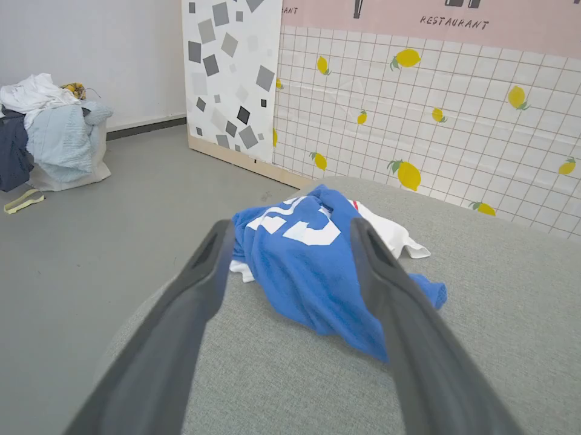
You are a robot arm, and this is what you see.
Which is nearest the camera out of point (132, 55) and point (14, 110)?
Point (14, 110)
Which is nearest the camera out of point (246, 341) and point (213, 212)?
Point (246, 341)
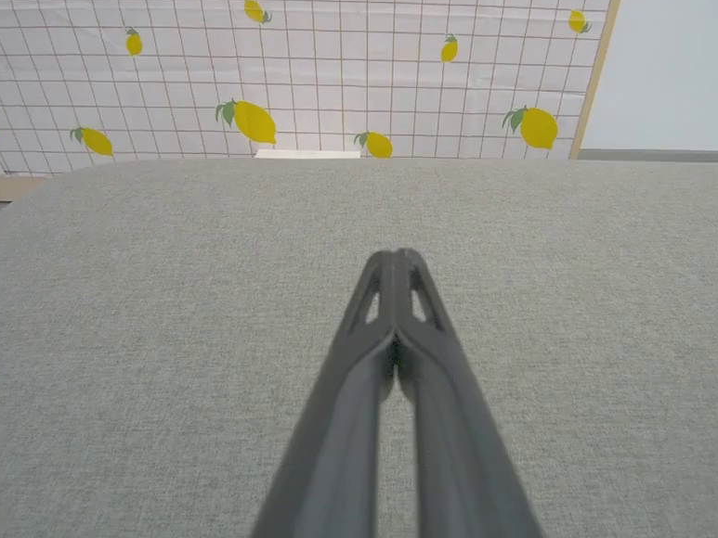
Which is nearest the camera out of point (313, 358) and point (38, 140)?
Point (313, 358)
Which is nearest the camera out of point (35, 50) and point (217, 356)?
Point (217, 356)
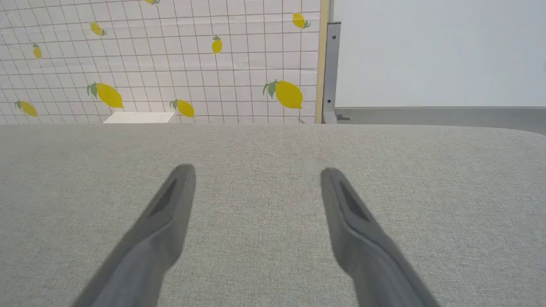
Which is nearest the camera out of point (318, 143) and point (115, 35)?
Point (318, 143)
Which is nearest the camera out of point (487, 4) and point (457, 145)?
Point (457, 145)
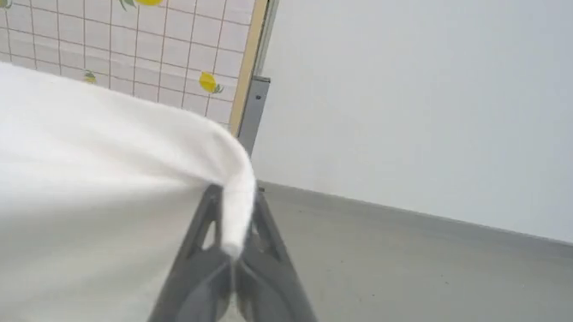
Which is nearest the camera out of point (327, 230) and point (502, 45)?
Point (502, 45)
